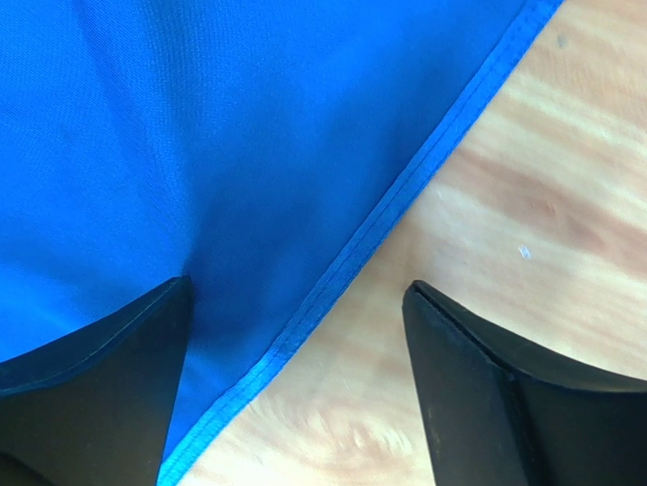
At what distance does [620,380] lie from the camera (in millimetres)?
74

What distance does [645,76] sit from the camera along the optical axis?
0.471ft

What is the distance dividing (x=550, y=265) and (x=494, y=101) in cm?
5.7

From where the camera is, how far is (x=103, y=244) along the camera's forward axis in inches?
5.73

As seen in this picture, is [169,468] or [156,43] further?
[169,468]

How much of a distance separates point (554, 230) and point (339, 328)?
77 millimetres

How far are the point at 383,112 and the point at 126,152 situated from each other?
0.262 feet

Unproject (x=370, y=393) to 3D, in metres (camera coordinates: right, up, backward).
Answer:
(0.016, -0.053, -0.165)

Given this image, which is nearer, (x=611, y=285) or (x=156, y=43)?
(x=156, y=43)

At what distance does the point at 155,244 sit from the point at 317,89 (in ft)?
0.231

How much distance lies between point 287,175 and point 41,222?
81 millimetres

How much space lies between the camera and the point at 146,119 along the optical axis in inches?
5.33

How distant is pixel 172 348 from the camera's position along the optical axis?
0.126 m

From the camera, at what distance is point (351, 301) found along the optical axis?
15.6cm

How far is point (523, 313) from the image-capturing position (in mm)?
160

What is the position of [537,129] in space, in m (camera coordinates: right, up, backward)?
(0.066, 0.035, -0.145)

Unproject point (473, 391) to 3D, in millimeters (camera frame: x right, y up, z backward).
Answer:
(29, -29, -91)

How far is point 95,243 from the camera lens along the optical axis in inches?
5.72

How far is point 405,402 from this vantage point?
0.546ft

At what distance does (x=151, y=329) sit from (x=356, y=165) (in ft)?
0.250

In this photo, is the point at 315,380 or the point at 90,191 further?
the point at 315,380
